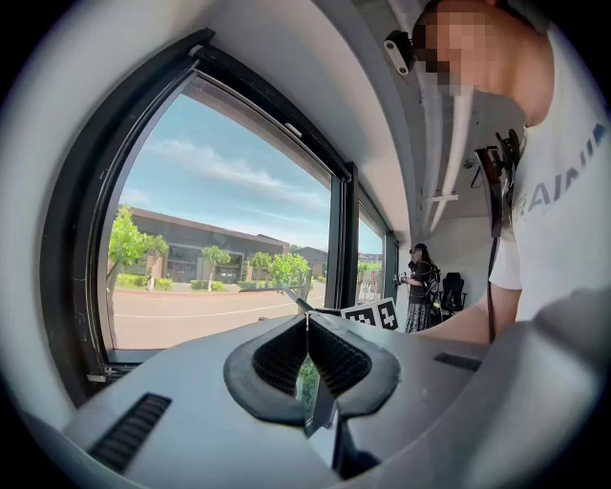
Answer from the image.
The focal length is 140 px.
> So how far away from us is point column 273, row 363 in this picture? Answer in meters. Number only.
0.067
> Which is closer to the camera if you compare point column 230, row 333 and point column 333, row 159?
point column 230, row 333
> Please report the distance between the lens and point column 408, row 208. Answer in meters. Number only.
1.277
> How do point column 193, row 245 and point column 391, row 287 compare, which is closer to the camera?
point column 193, row 245
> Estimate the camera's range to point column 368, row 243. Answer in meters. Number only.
1.335
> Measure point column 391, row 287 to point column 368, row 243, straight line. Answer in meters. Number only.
1.660
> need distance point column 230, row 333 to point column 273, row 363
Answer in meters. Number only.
0.030
